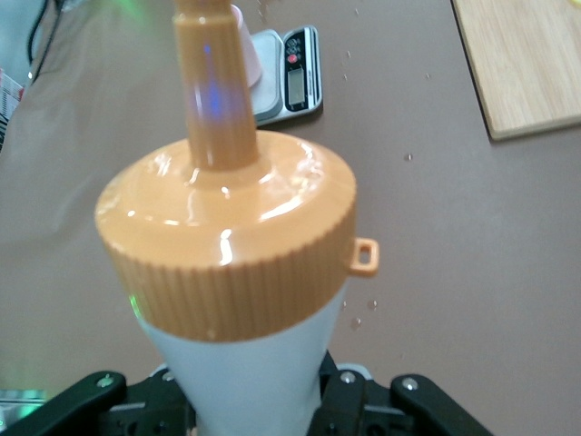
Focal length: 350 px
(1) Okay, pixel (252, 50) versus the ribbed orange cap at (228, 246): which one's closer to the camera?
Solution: the ribbed orange cap at (228, 246)
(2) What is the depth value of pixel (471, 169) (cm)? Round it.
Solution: 38 cm
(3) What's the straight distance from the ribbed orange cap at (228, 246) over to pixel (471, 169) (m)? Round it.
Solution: 0.36 m
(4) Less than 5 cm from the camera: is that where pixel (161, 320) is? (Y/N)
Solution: N
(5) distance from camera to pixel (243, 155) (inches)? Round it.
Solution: 4 in
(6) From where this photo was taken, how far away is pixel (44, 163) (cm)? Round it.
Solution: 67 cm
